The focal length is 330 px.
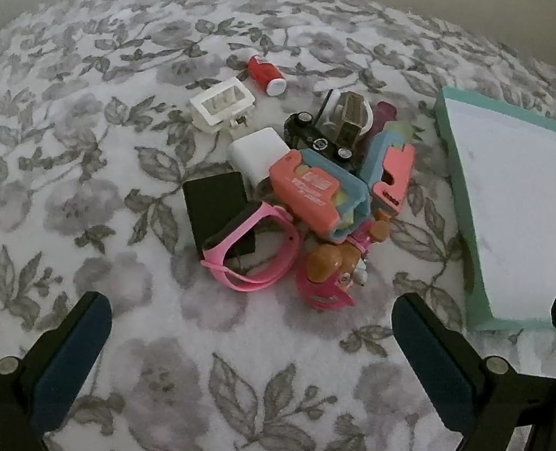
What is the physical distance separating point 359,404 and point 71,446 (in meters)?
0.186

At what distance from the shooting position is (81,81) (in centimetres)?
32.8

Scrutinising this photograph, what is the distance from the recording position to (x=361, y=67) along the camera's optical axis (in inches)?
13.56

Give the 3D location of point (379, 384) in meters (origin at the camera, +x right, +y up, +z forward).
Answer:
(0.065, -0.101, 0.186)

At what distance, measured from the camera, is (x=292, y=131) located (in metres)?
0.252

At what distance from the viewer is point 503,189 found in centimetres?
26.2

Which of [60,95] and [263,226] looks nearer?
[263,226]

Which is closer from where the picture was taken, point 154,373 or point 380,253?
point 154,373

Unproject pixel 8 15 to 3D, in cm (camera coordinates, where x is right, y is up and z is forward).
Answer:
(-75.1, 58.2, 55.8)

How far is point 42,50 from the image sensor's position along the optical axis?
380mm

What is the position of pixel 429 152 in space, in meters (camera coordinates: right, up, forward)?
(0.143, 0.065, 0.282)

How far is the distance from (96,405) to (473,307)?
259 millimetres

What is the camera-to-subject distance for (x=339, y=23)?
0.401 m

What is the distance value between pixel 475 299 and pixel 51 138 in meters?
0.406

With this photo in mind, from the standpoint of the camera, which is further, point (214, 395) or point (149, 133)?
point (149, 133)

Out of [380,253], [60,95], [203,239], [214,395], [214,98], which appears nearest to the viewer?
[214,395]

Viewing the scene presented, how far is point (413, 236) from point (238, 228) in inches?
5.36

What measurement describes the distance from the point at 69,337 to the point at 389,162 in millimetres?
234

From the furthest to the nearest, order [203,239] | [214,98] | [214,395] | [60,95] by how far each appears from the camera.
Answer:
[60,95] > [214,98] > [203,239] > [214,395]

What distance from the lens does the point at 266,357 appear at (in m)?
0.193

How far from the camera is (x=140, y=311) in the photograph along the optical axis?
7.98 inches

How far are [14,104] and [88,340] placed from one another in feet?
1.348

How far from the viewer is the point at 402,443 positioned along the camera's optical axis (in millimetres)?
165
